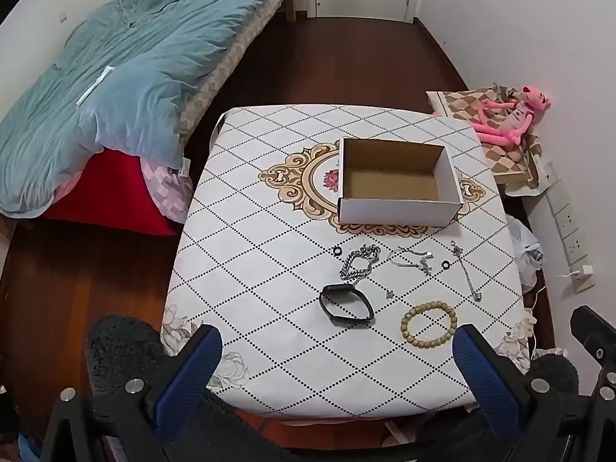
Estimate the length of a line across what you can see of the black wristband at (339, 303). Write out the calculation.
True span ≈ 6.9 cm
Edge pixels: (319, 303), (370, 303)
Span in the image = 370 - 319 = 51 px
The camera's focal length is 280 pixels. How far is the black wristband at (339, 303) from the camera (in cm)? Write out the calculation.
Depth = focal length · true span / span in the image = 280 · 6.9 / 51 = 37.9 cm
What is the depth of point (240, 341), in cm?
35.2
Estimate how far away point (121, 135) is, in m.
0.411
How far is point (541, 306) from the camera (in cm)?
76.6
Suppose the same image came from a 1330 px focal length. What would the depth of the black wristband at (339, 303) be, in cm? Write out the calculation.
Depth = focal length · true span / span in the image = 1330 · 6.9 / 51 = 179.9 cm
